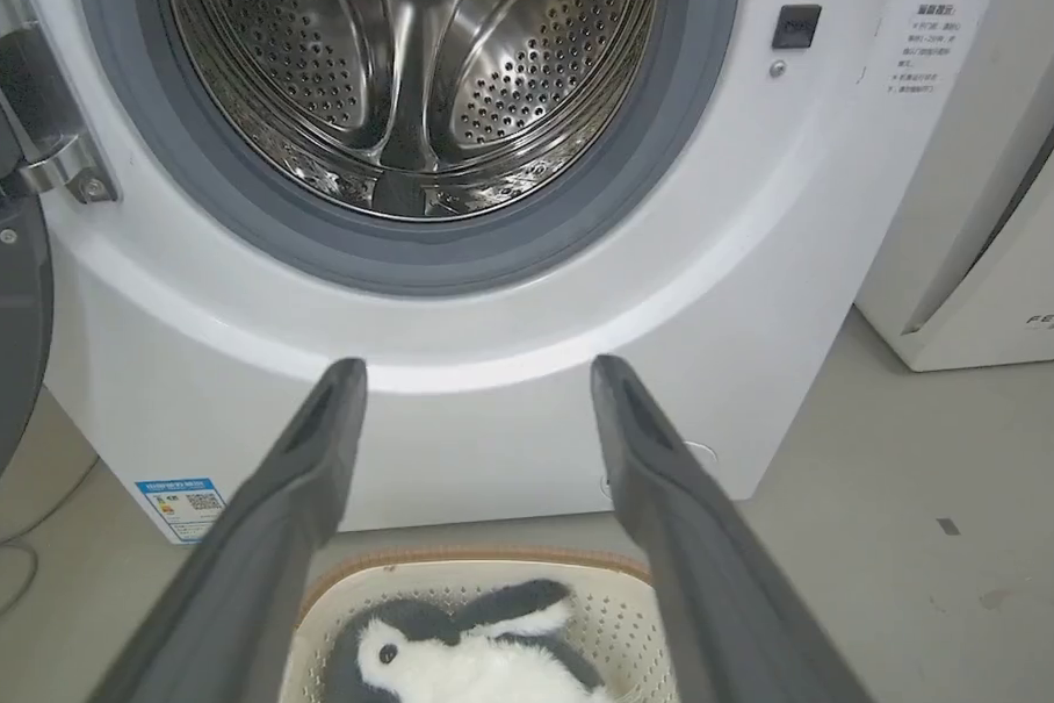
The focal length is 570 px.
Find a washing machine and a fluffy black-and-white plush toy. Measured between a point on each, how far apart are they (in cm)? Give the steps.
Washing machine: at (167, 166), depth ≈ 33.4 cm
Fluffy black-and-white plush toy: at (462, 693), depth ≈ 38.7 cm
Gap across the image ≈ 38.7 cm
Depth gap = 38.7 - 33.4 = 5.3 cm
Total distance = √(gap across the image² + depth gap²) = √(38.7² + 5.3²) = 39.1 cm
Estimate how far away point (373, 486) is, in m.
0.526
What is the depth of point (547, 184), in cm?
43.5
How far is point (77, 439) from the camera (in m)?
0.727
